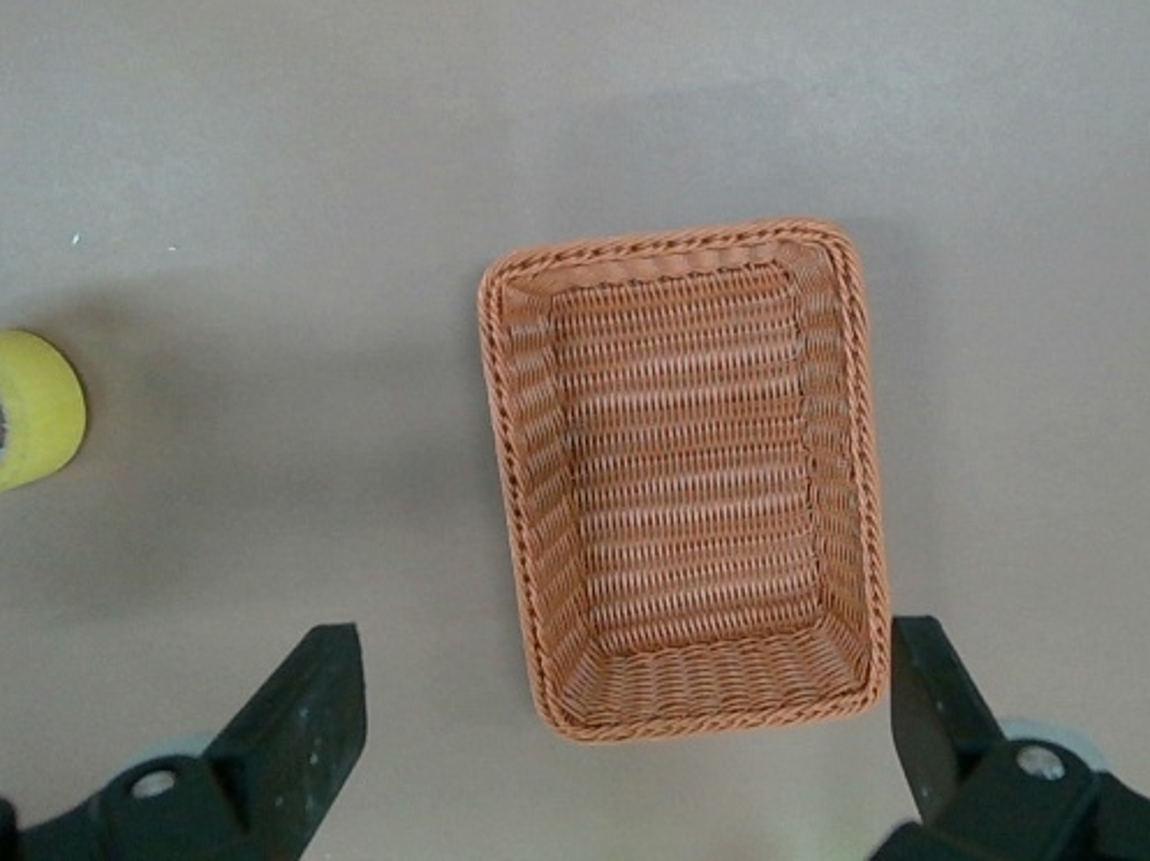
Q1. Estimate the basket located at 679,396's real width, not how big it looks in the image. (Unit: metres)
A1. 0.242

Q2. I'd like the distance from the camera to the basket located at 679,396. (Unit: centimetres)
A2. 63.3

